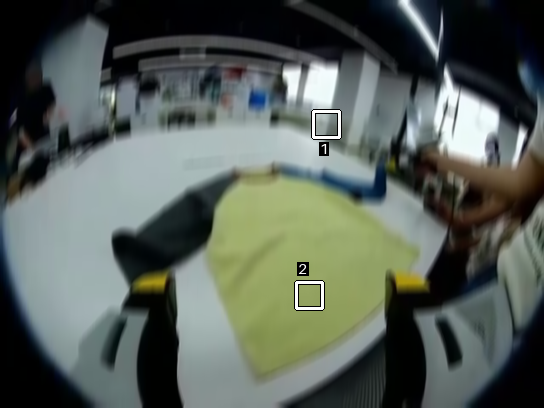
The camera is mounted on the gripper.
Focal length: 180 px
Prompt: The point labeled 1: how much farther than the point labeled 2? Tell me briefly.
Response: Depth difference is 2855 millimetres.

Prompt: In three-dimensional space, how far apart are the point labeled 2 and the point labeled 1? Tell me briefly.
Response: About 3345 millimetres.

